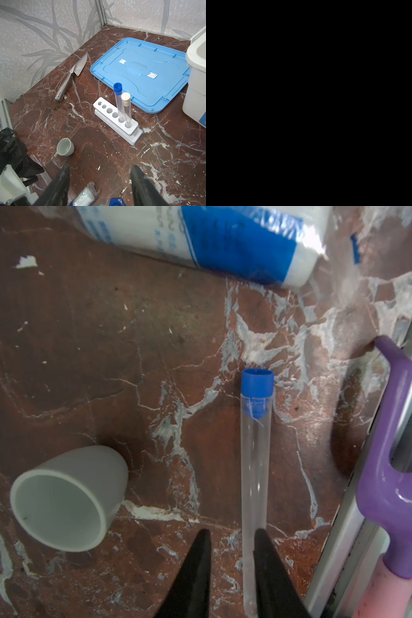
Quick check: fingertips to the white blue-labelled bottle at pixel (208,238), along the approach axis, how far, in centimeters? roughly 3.0 centimeters
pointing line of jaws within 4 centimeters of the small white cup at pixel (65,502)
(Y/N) N
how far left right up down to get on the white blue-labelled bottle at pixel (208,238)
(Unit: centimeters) left 0.7 centimeters, then up 10.1 centimeters
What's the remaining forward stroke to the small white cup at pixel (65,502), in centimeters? roughly 2.6 centimeters
